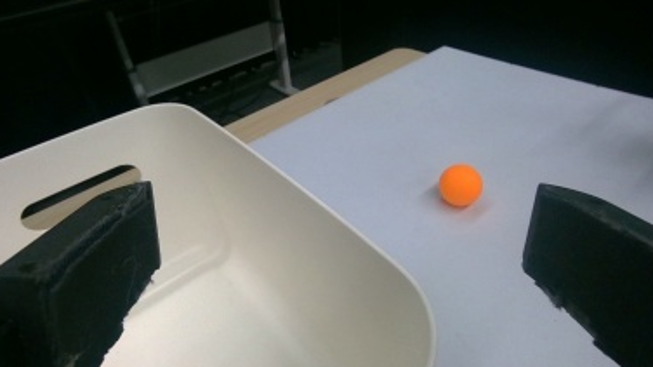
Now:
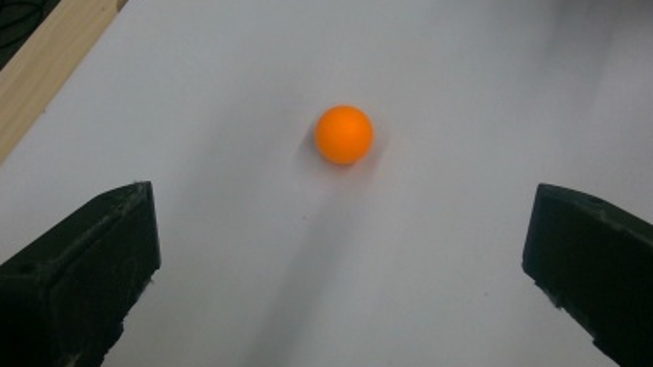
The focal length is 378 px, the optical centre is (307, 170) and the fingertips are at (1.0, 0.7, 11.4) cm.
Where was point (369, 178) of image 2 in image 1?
[474, 220]
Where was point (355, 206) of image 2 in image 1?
[457, 236]
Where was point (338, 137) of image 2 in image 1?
[456, 182]
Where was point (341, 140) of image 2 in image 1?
[458, 184]
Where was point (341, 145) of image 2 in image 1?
[457, 188]
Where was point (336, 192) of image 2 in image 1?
[446, 224]
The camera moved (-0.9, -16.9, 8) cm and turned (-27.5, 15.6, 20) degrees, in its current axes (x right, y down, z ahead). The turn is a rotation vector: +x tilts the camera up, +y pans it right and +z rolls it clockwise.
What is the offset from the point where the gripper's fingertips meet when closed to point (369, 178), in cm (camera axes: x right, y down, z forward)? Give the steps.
In image 1: (474, 220)
Lens distortion: small
With the camera's turn undone = (474, 220) rotated by (27.5, -15.6, -20) degrees = (345, -6)
Disparity in y = -6 - 178 = -184 px
Pixels from centre = -6 - 170 = -176 px
Depth = (focal length * move down - pixels from centre * move ahead) / disparity = (378 * (-16.9) - (-176) * 8) / (-184) = (-6388.2 - (-1408)) / (-184) = -4980.2 / (-184) = 27.1 cm
Right of the camera = (x - centre x) * depth / focal length = (369 - 307) * 27.1 / 378 = 4.4 cm
Down from the camera = (y - centre y) * depth / focal length = (178 - 170) * 27.1 / 378 = 0.6 cm
From the fingertips = (right, down, depth) - fingertips = (4.4, 0.6, 27.1) - (1.0, 0.7, 11.4) = (3.4, -0.1, 15.7) cm
Is that point where the fingertips would close? no
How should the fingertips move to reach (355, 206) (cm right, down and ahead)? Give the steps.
In image 1: (457, 236)
Lens distortion: small
With the camera's turn undone = (457, 236) rotated by (27.5, -15.6, -20) degrees = (334, 16)
Disparity in y = 16 - 206 = -190 px
Pixels from centre = 16 - 170 = -154 px
Depth = (focal length * move down - pixels from centre * move ahead) / disparity = (378 * (-16.9) - (-154) * 8) / (-190) = (-6388.2 - (-1232)) / (-190) = -5156.2 / (-190) = 27.1 cm
Right of the camera = (x - centre x) * depth / focal length = (355 - 307) * 27.1 / 378 = 3.4 cm
Down from the camera = (y - centre y) * depth / focal length = (206 - 170) * 27.1 / 378 = 2.6 cm
From the fingertips = (right, down, depth) - fingertips = (3.4, 2.6, 27.1) - (1.0, 0.7, 11.4) = (2.4, 1.9, 15.7) cm
Is that point where the fingertips would close? no
